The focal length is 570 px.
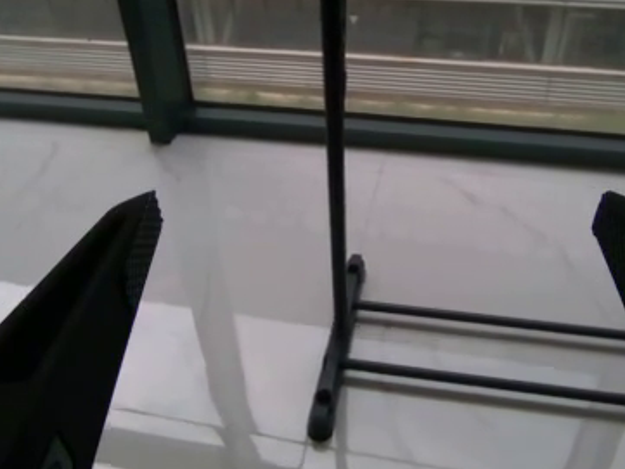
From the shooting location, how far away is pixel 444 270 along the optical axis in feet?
3.67

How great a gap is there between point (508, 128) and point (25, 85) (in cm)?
139.8

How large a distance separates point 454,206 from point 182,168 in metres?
0.67

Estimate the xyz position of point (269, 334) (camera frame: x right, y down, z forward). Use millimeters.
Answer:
(-75, 176, 996)

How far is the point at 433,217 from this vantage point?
4.120ft

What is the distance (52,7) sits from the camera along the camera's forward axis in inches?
59.80

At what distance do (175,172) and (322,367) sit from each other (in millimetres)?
719

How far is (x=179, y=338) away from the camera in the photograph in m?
0.99

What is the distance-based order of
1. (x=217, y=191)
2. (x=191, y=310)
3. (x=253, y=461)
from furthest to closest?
(x=217, y=191)
(x=191, y=310)
(x=253, y=461)

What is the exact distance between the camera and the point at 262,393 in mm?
901

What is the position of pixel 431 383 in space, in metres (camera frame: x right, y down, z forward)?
(0.194, 0.241, 0.911)

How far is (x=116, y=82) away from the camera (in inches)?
63.65

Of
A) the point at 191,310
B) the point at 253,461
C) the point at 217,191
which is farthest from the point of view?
the point at 217,191

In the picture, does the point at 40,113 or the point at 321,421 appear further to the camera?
the point at 40,113

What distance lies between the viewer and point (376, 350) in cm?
97.1

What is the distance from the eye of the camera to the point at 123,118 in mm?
1582

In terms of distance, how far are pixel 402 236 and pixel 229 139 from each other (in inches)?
23.17

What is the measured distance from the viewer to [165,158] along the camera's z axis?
4.767 feet

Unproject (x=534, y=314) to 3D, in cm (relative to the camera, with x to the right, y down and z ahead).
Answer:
(40.6, 14.6, 102.1)

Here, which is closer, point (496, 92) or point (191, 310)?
point (191, 310)

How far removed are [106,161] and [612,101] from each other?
128.3cm

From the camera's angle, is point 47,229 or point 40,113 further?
point 40,113

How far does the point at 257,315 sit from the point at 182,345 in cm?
13.9
